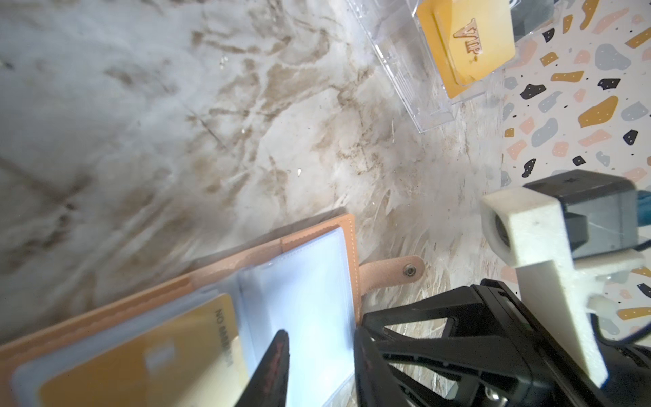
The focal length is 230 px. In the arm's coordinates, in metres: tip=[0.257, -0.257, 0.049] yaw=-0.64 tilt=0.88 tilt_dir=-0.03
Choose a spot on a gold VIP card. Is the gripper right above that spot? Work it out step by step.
Gold VIP card: at (179, 366)
Spot straight below the gripper: (278, 316)
Offset right in the picture ≈ -0.044 m
Offset up in the picture ≈ -0.006 m
Picture right, in the arm's axes = (cos(yaw), sin(yaw)) = (cos(-0.64), sin(-0.64)) = (0.802, -0.597)
Picture up, in the arm's axes = (-sin(yaw), cos(yaw)) = (0.597, 0.802)
Move = offset right × picture right + offset up × picture up = -0.044 × (0.802, -0.597) + (-0.006) × (0.597, 0.802) = (-0.039, 0.021) m
New position = tip + move = (0.257, -0.257) + (-0.039, 0.021) = (0.218, -0.236) m
Distance to move = √((-0.039)² + 0.021²) = 0.044 m
Lined up (within 0.02 m)? 0.044 ≥ 0.02, so no
